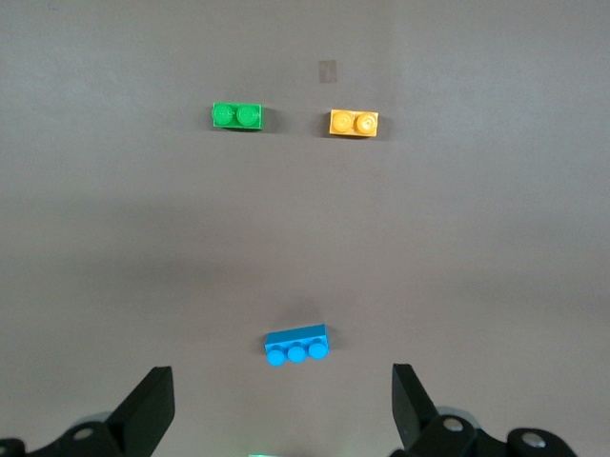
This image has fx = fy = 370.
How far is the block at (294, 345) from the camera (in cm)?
55.8
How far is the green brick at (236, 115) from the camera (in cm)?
46.2
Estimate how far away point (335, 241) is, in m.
0.559
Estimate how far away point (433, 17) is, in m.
0.491
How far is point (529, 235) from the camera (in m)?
0.559
